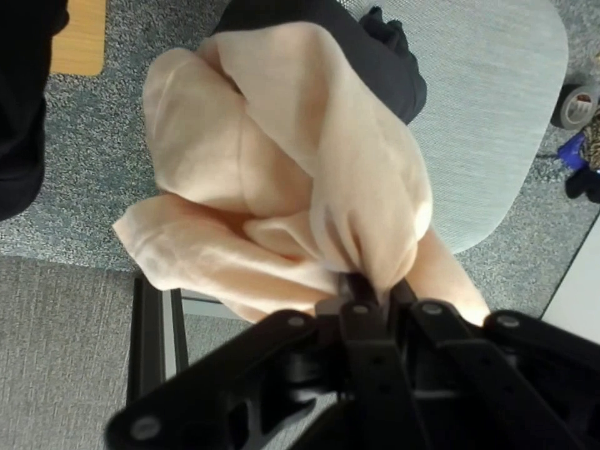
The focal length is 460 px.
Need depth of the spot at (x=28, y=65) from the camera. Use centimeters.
~22.3 cm
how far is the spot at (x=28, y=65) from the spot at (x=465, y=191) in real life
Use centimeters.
~69.5 cm
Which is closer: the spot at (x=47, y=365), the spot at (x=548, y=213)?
The spot at (x=47, y=365)
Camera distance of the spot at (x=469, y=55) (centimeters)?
~67.1 cm
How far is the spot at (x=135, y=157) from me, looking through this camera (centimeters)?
~117.6 cm
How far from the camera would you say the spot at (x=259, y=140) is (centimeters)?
~16.5 cm
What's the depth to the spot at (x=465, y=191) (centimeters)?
~78.3 cm
